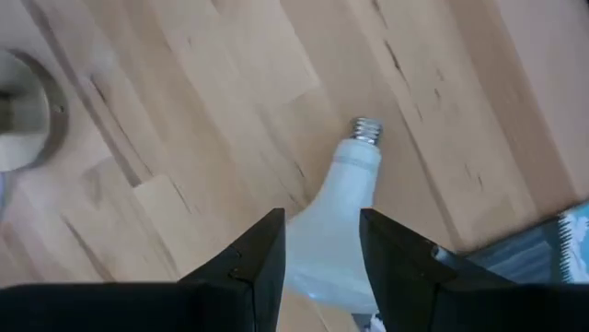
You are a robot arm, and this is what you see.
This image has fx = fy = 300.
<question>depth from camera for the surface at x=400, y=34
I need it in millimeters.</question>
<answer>202 mm</answer>
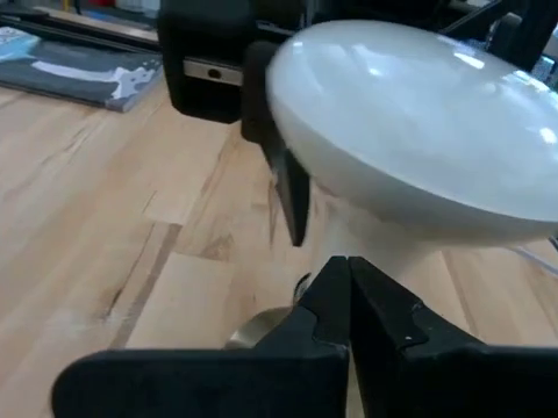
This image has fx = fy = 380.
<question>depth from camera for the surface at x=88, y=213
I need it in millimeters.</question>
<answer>298 mm</answer>
